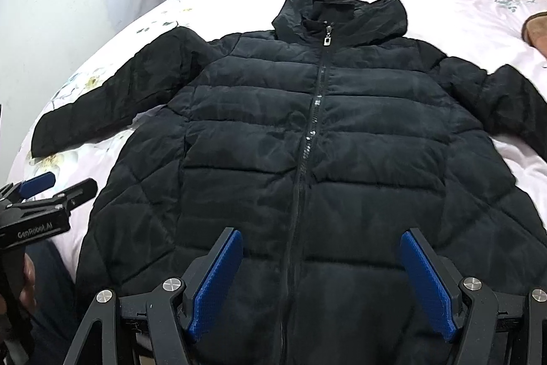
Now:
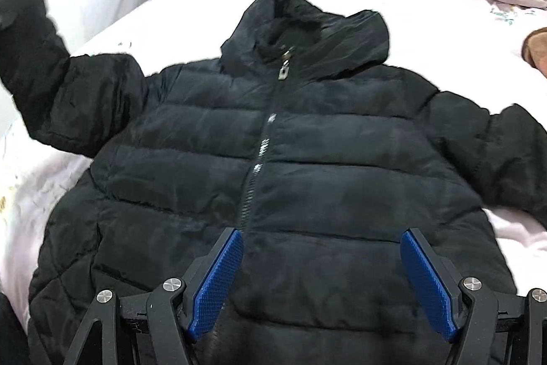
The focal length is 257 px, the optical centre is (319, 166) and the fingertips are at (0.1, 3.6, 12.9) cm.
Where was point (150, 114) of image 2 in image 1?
[221, 63]
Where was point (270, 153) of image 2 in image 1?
[326, 90]
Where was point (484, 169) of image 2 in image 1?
[481, 102]
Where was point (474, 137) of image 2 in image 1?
[474, 83]
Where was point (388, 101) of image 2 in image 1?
[409, 60]
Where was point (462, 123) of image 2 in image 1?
[465, 75]
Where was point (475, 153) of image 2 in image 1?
[474, 93]
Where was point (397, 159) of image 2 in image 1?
[418, 94]
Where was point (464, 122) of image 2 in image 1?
[466, 74]
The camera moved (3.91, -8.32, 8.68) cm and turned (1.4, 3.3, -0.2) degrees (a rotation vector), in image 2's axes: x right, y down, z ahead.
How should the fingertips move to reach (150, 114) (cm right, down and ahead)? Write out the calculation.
Match in image 1: (221, 63)
Lens distortion: too large to triangulate
Estimated depth ≈ 26.1 cm
Right of the camera ≈ -20.7 cm
Down from the camera ≈ -6.4 cm
From the fingertips = (right, down, depth) − fingertips = (-20.7, -6.4, 26.1) − (0.1, 3.6, 12.9) = (-20.8, -10.0, 13.2) cm
Between the fingers? no
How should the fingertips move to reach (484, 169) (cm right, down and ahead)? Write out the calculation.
Match in image 1: (481, 102)
Lens distortion: too large to triangulate
Estimated depth ≈ 23.1 cm
Right of the camera ≈ 17.4 cm
Down from the camera ≈ 0.3 cm
From the fingertips = (right, down, depth) − fingertips = (17.4, 0.3, 23.1) − (0.1, 3.6, 12.9) = (17.3, -3.3, 10.2) cm
Between the fingers? no
